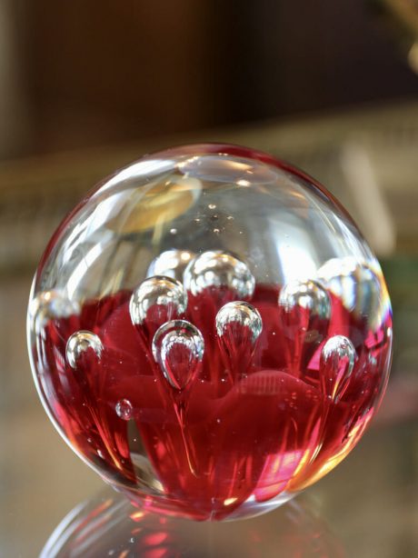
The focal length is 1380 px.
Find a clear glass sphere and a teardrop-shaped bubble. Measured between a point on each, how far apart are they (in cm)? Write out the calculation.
Clear glass sphere: at (211, 333), depth ≈ 28.8 cm
Teardrop-shaped bubble: at (303, 320), depth ≈ 28.9 cm
Offset in the image plane ≈ 2.0 cm
Depth offset = 28.9 − 28.8 = 0.1 cm
Total distance = √(offset in the image plane² + depth offset²) = √(2.0² + 0.1²) = 2.0 cm
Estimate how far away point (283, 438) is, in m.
0.285
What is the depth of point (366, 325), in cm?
29.6
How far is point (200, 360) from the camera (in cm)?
28.4
